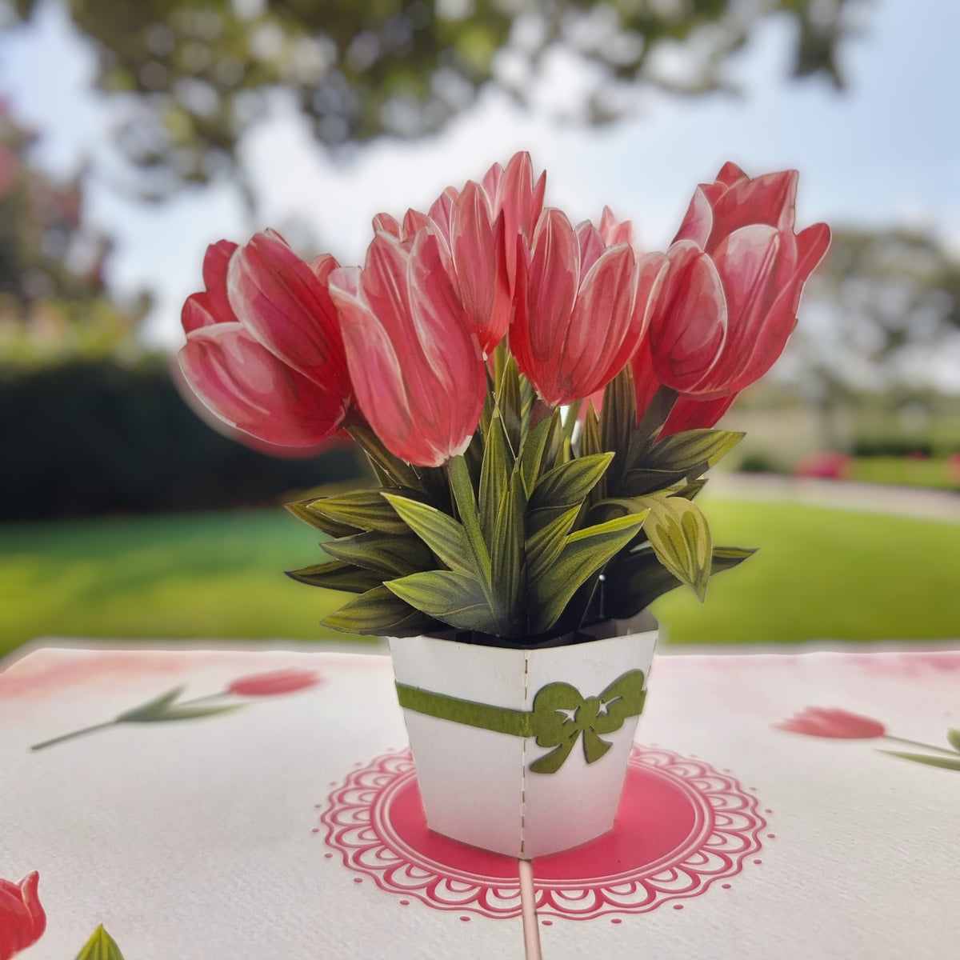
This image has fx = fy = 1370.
Find the real distance, not the image one, between the pink tulip near (411, 349) and the pop-up card near (512, 461). Report lengths in cm. Just the number.
Answer: 4.1
the pop-up card broader than 20 cm
Answer yes or no.
Answer: no
Please tell me the depth of the pop-up card as seen from the camera. Report lengths in cm. Just the number.
Answer: 30.1
Roughly how long would you say the pink tulip near (411, 349) is in cm? Just the number.
Answer: 4.8
Find the true width of the paper flower pot near (524, 735). Report lengths in cm. Just the number.
Answer: 5.2
Where along the depth axis is the pink tulip near (411, 349), counting from the camera in cm? Just the number.
Answer: 27.2
